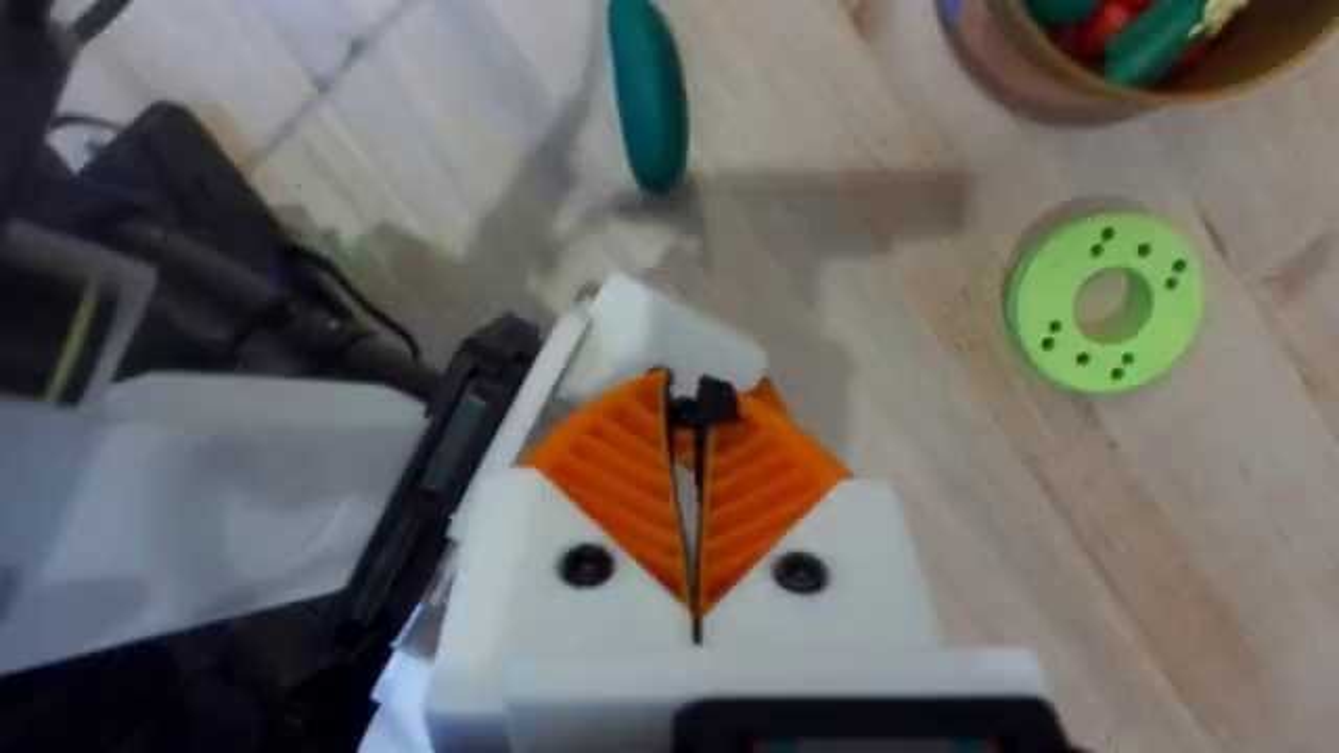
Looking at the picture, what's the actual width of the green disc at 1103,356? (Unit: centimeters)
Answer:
9.0 centimeters
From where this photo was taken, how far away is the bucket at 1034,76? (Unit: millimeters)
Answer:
307 millimeters
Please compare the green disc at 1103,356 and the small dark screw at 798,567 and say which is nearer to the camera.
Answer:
The small dark screw
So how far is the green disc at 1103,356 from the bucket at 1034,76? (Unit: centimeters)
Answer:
14.4 centimeters
